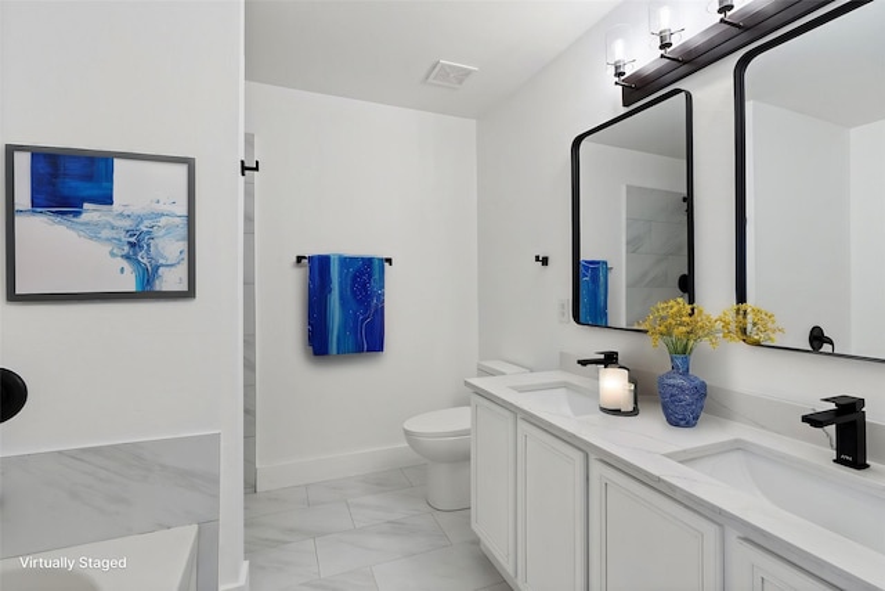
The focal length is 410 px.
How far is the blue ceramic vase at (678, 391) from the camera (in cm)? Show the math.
Opposite edges: (682, 354), (682, 427)
Actual size ≈ 23.0 cm
Size in the image = 427 - 354 = 73 px
Distance from the camera = focal length · actual size / size in the image = 410 · 23.0 / 73 = 129.2 cm
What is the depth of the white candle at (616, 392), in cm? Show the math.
Opposite edges: (616, 366), (616, 411)
Actual size ≈ 16.3 cm
Size in the image = 411 - 366 = 45 px
Distance from the camera = focal length · actual size / size in the image = 410 · 16.3 / 45 = 148.5 cm
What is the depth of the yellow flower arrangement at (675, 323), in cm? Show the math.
Opposite edges: (639, 326), (719, 326)
Actual size ≈ 26.3 cm
Size in the image = 719 - 639 = 80 px
Distance from the camera = focal length · actual size / size in the image = 410 · 26.3 / 80 = 134.8 cm
